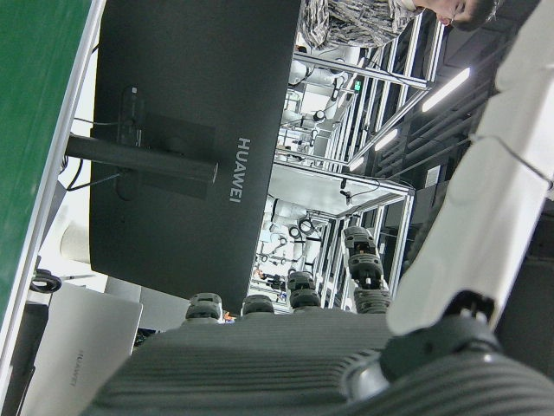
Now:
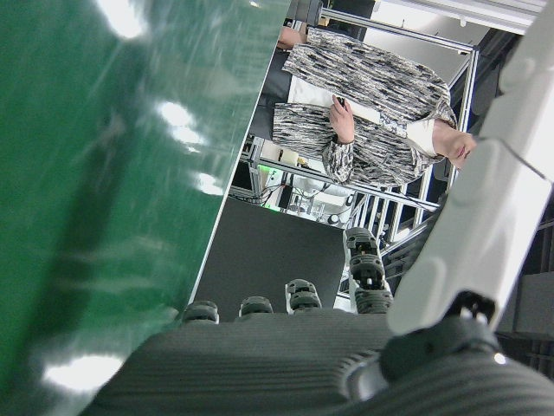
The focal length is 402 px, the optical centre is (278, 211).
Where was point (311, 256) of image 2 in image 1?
[265, 27]
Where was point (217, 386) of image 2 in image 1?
moved
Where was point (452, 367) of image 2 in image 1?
on the gripper
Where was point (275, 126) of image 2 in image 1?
out of view
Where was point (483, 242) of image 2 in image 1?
moved
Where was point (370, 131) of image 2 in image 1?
out of view
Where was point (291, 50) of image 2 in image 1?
out of view
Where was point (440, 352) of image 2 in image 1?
on the gripper
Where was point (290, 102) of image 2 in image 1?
out of view
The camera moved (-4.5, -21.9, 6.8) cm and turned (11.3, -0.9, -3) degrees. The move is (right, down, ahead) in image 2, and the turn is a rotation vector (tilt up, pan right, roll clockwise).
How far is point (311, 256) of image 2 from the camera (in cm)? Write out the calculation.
In image 1: (265, 27)
Lens distortion: small
Without the rotation = (265, 27) rotated by (-11.3, 0.9, 3) degrees = (279, 116)
Disparity in y = 116 - 256 = -140 px
Pixels from centre = 116 - 211 = -95 px
Depth = (focal length · move down - pixels from centre · move ahead) / disparity = (402 · (-21.9) - (-95) · 6.8) / (-140) = (-8803.8 - (-646)) / (-140) = -8157.8 / (-140) = 58.3 cm
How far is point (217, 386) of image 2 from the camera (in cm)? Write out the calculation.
In image 1: it moved, so can't triangulate
Depth by eye ≈ 8.8 cm
